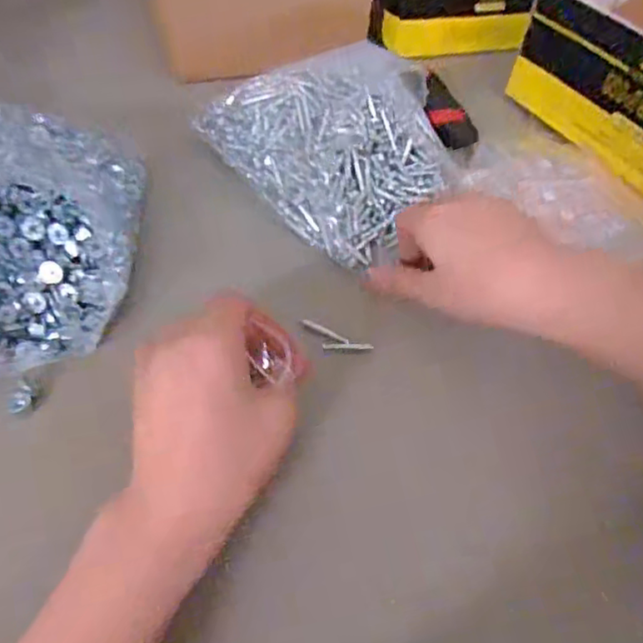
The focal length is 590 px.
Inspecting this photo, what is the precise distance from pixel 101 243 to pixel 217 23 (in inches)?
13.31

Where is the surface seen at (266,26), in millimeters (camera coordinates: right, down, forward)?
(-59, -294, 643)

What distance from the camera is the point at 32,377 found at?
1.176ft

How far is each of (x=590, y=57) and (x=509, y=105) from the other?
9.3 centimetres

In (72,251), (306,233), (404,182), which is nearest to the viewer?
(72,251)

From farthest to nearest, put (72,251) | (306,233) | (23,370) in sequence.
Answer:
(306,233)
(72,251)
(23,370)

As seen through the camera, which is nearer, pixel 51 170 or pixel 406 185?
pixel 51 170

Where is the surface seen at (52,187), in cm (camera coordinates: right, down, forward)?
(-18.7, -9.1, 41.6)

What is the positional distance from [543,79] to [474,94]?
68 millimetres

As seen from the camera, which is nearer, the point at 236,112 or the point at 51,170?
the point at 51,170

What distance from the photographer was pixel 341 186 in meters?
0.49

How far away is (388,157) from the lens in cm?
51.6

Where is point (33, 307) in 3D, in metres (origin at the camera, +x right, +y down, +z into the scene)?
(-0.191, -0.009, 0.385)

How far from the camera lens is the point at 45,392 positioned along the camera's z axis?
1.170ft

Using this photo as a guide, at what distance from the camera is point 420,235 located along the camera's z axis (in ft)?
1.29

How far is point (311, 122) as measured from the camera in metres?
0.50

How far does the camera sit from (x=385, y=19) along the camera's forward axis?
680 millimetres

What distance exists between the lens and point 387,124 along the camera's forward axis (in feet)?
1.70

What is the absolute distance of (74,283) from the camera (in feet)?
1.30

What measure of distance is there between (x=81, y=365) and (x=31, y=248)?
101 millimetres

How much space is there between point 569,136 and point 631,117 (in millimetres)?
65

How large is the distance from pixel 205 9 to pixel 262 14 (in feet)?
0.19

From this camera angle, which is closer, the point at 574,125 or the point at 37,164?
the point at 37,164
